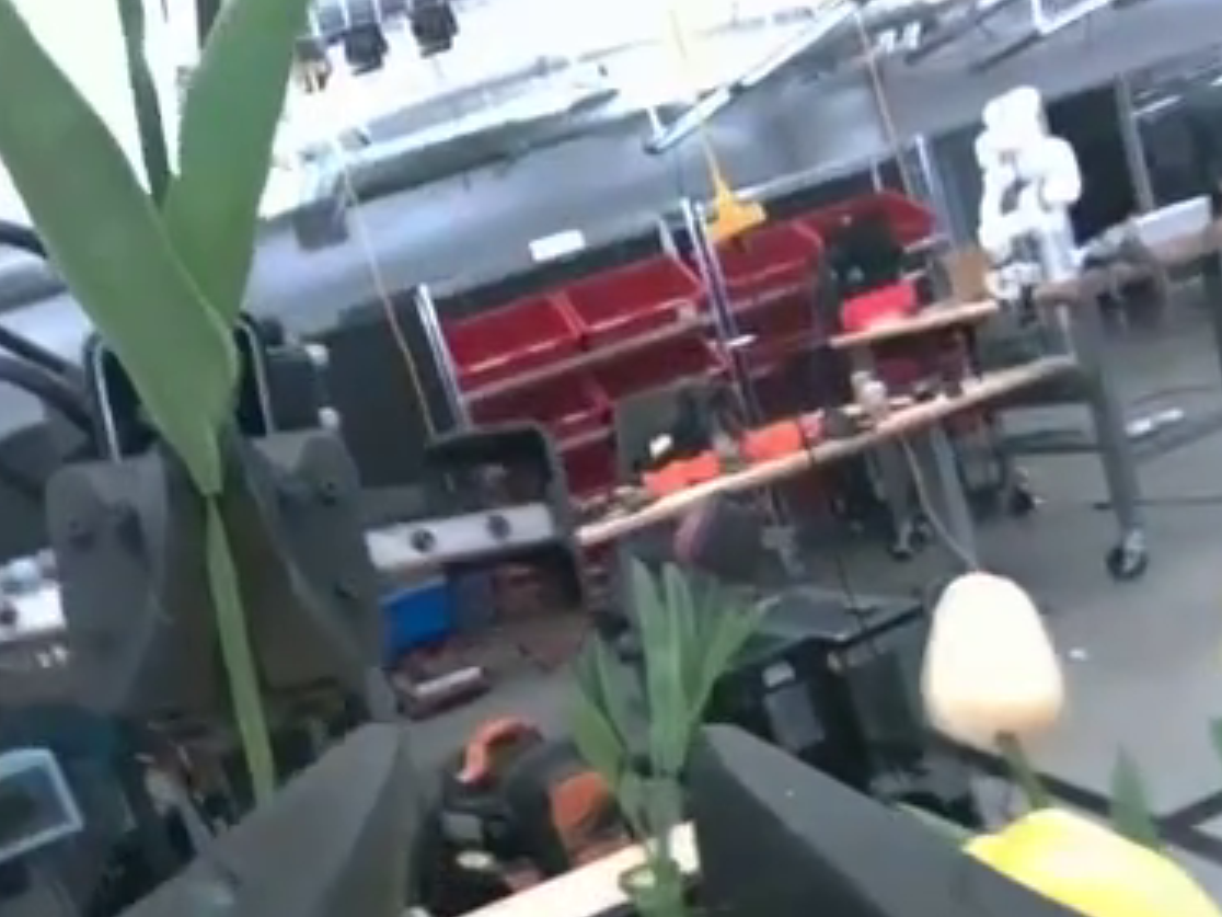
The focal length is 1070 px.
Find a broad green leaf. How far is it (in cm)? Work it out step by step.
Position in the image: (73, 179)
Opposite edges: (47, 241), (138, 183)
Size in pixels = √((138 − 47)² + (241 − 183)²) = 108 px
Real size ≈ 1.6 cm
Depth = focal length × real size / size in pixels = 1070 × 1.6 / 108 = 15.9 cm
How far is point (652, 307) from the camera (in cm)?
456.6
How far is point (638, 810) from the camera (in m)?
0.521
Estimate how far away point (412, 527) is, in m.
0.267
